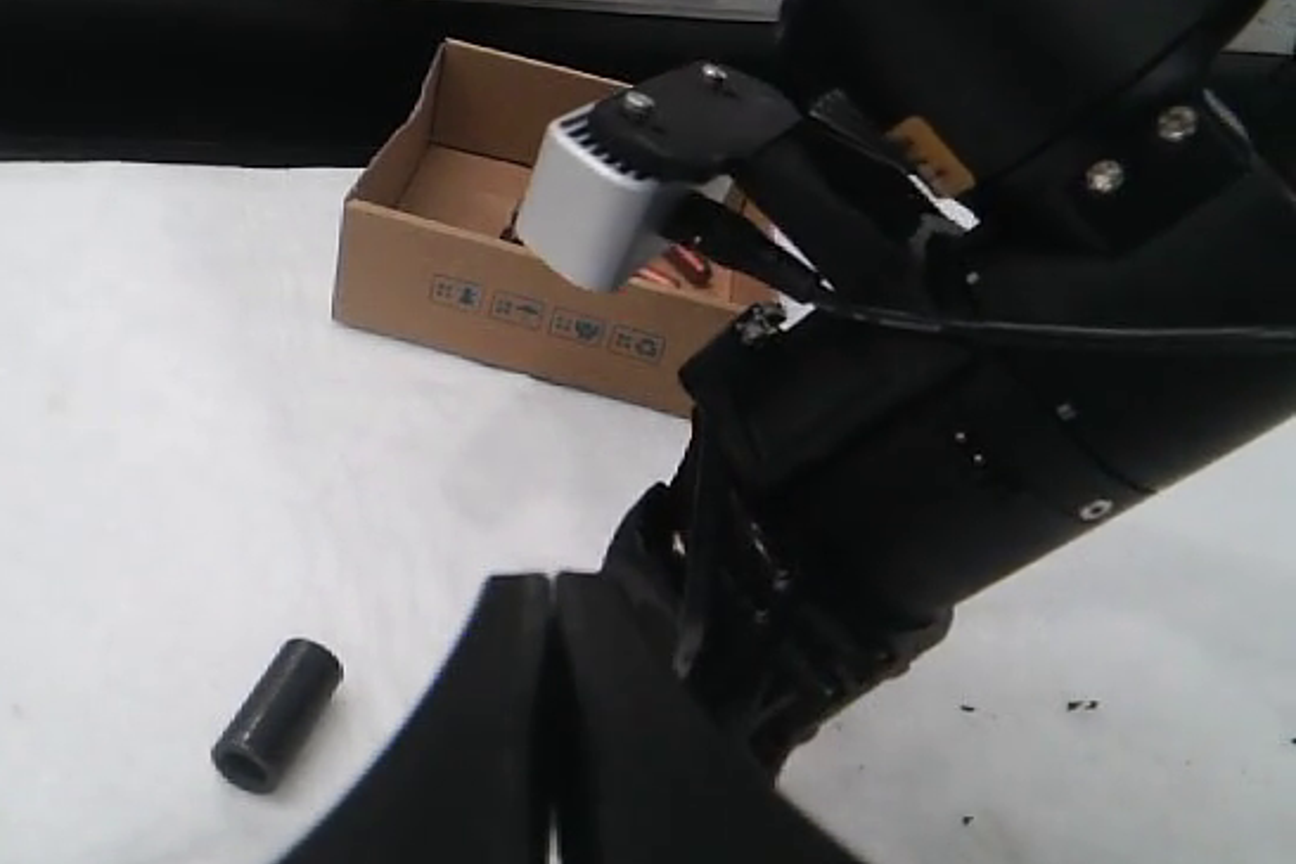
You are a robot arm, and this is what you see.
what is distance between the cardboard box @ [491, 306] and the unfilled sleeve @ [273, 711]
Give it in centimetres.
16.4 cm.
